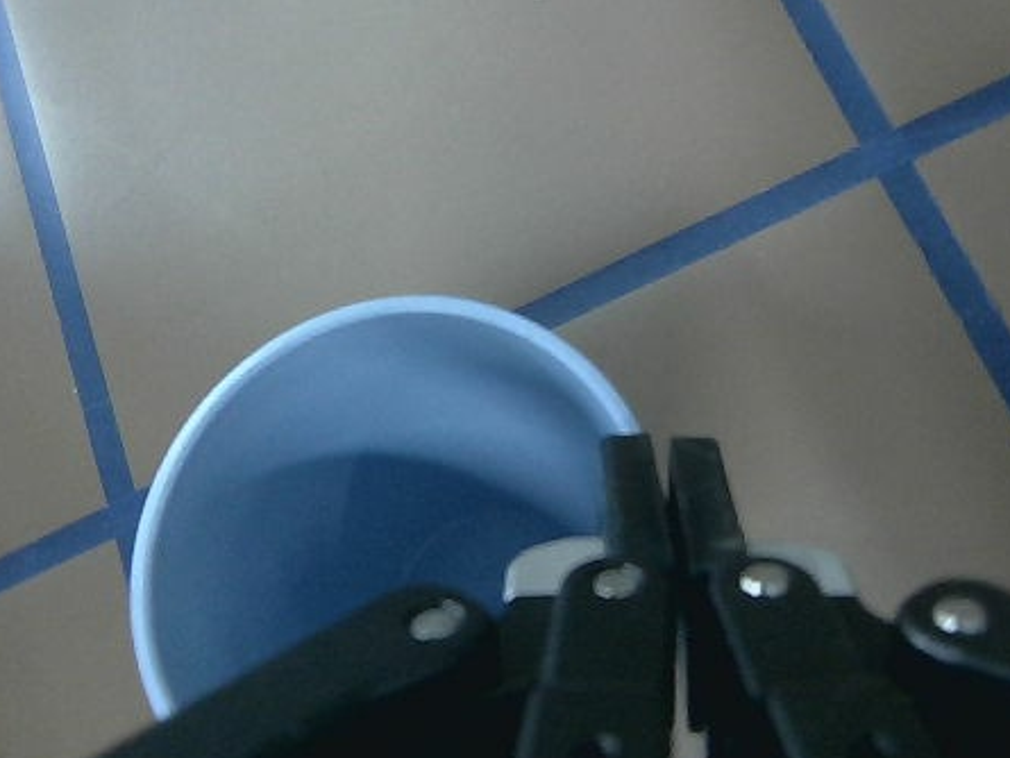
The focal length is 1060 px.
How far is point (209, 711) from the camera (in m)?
0.093
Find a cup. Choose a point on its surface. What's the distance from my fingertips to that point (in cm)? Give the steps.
Where the fingertips would meet: at (664, 501), depth ≈ 15.9 cm
Cup: at (400, 441), depth ≈ 21.7 cm
Forward = object depth - fingertip depth = 21.7 - 15.9 = 5.8 cm
Right of the fingertips ≈ -5.0 cm
Down from the fingertips ≈ 0.2 cm
Straight-line distance = sqrt(forward^2 + right^2 + down^2) = sqrt(5.8^2 + (-5.0)^2 + 0.2^2) = 7.7 cm
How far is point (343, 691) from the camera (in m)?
0.096
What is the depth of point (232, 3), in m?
0.336
